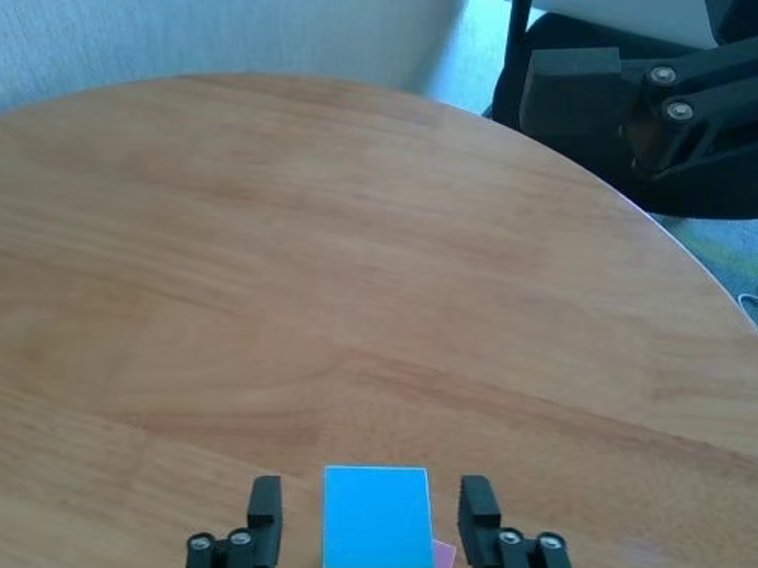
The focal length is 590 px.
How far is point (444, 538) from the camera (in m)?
0.251
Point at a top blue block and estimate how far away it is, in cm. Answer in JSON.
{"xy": [376, 506], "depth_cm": 15.6}
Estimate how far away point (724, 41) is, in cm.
14.9
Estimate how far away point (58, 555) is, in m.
0.244
